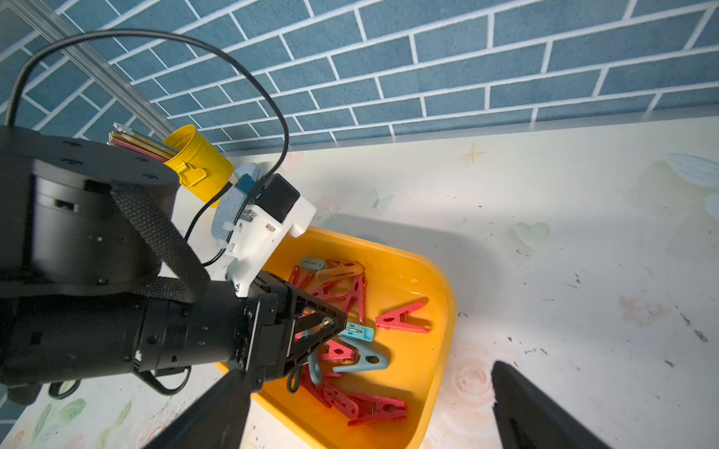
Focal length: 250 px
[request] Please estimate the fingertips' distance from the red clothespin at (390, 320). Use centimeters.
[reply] 19.3 centimeters.
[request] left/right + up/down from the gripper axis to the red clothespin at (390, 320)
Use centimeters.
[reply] 2.9 centimeters to the right, 11.9 centimeters down.
